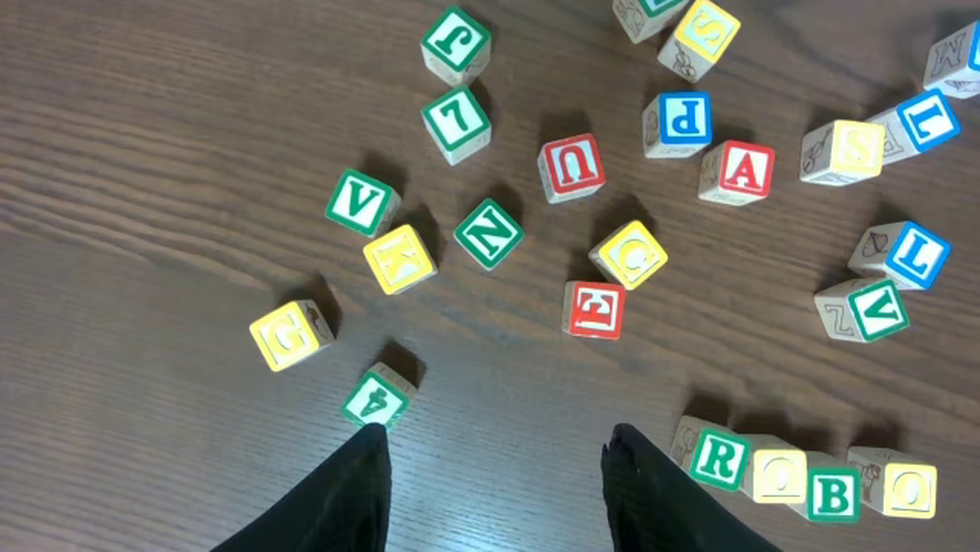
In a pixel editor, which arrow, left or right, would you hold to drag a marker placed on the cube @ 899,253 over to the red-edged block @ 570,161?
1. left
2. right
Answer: 1
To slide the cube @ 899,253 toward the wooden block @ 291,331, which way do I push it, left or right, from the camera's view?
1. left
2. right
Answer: 1
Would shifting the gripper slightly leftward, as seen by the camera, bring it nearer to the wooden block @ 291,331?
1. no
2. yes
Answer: 2
